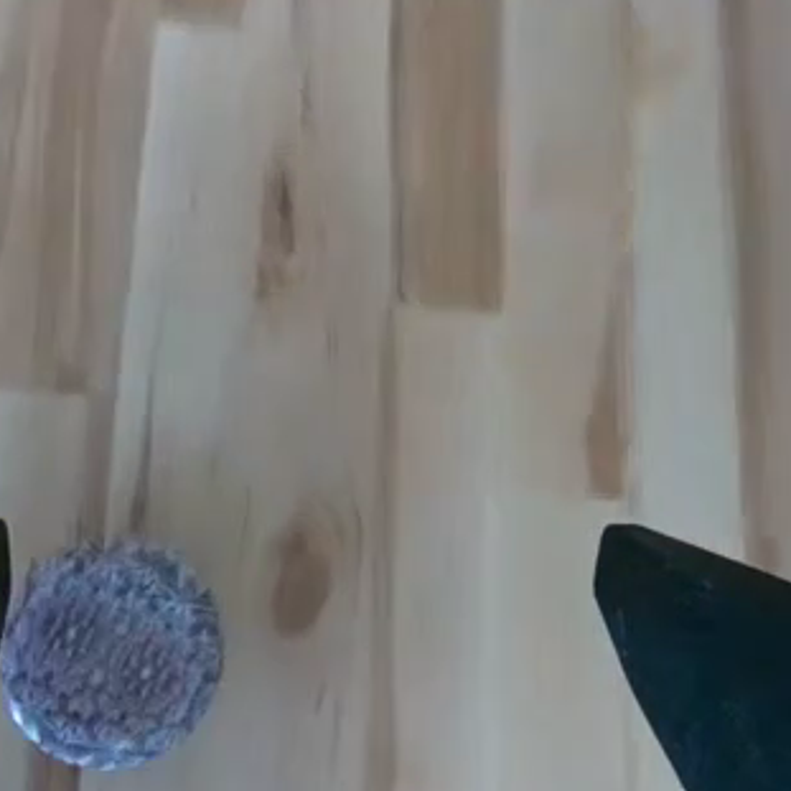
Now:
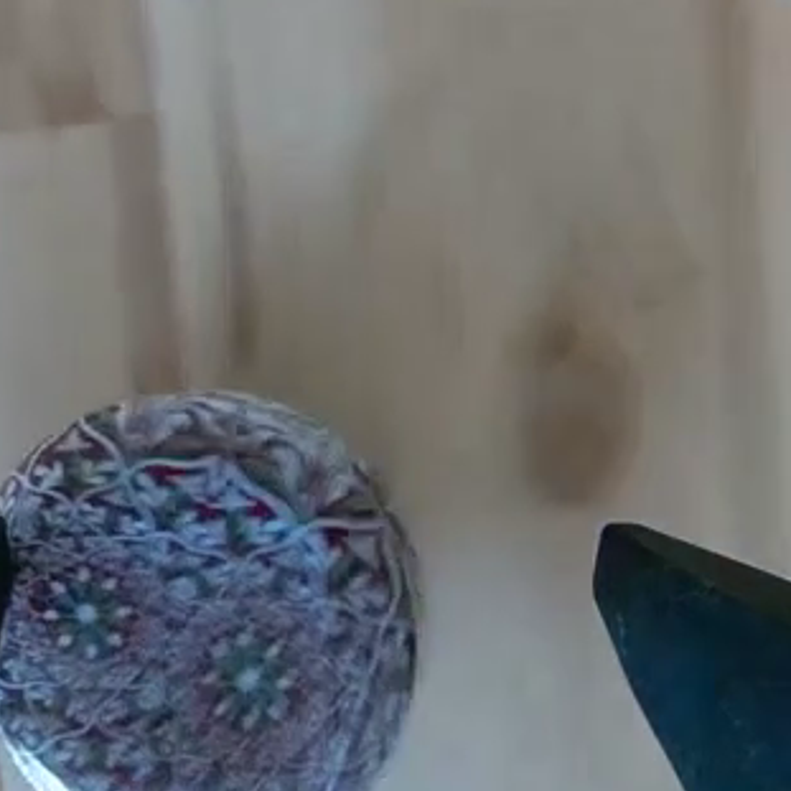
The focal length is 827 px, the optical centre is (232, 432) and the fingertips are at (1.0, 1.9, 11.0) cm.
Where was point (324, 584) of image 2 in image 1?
[188, 631]
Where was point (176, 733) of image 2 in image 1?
[106, 696]
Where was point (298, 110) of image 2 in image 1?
[186, 406]
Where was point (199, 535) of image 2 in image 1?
[134, 603]
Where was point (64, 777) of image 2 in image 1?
[43, 719]
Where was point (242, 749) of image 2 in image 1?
[138, 705]
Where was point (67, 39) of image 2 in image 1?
[79, 348]
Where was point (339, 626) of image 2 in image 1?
[192, 650]
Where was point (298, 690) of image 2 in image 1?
[169, 679]
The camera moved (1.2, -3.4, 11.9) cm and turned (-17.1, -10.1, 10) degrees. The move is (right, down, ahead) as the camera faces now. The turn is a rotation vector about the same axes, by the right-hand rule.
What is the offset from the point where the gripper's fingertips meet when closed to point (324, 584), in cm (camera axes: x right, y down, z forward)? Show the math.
Match in image 1: (188, 631)
Lens distortion: small
With the camera's turn undone = (188, 631) rotated by (17.1, 10.1, -10) degrees = (347, 373)
Disparity in y = 373 − 584 = -211 px
Pixels from centre = 373 − 432 = -59 px
Depth = (focal length × move down − pixels from centre × move ahead) ÷ disparity = (827 × (-3.4) − (-59) × 11.9) ÷ (-211) = (-2811.8 − (-702.1)) ÷ (-211) = -2109.7 ÷ (-211) = 10.0 cm
Right of the camera = (x − centre x) × depth ÷ focal length = (324 − 232) × 10.0 ÷ 827 = 1.1 cm
Down from the camera = (y − centre y) × depth ÷ focal length = (584 − 432) × 10.0 ÷ 827 = 1.8 cm
From the fingertips = (right, down, depth) − fingertips = (1.1, 1.8, 10.0) − (1.0, 1.9, 11.0) = (0.1, -0.1, -1.0) cm
Is that point where the fingertips would close? yes
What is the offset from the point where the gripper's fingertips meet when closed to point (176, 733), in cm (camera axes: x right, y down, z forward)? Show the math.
Match in image 1: (106, 696)
Lens distortion: small
With the camera's turn undone = (106, 696) rotated by (17.1, 10.1, -10) degrees = (280, 445)
Disparity in y = 445 − 733 = -288 px
Pixels from centre = 445 − 432 = 13 px
Depth = (focal length × move down − pixels from centre × move ahead) ÷ disparity = (827 × (-3.4) − 13 × 11.9) ÷ (-288) = (-2811.8 − 154.7) ÷ (-288) = -2966.5 ÷ (-288) = 10.3 cm
Right of the camera = (x − centre x) × depth ÷ focal length = (176 − 232) × 10.3 ÷ 827 = -0.7 cm
Down from the camera = (y − centre y) × depth ÷ focal length = (733 − 432) × 10.3 ÷ 827 = 3.7 cm
From the fingertips = (right, down, depth) − fingertips = (-0.7, 3.7, 10.3) − (1.0, 1.9, 11.0) = (-1.7, 1.8, -0.7) cm
Is that point where the fingertips would close? maybe
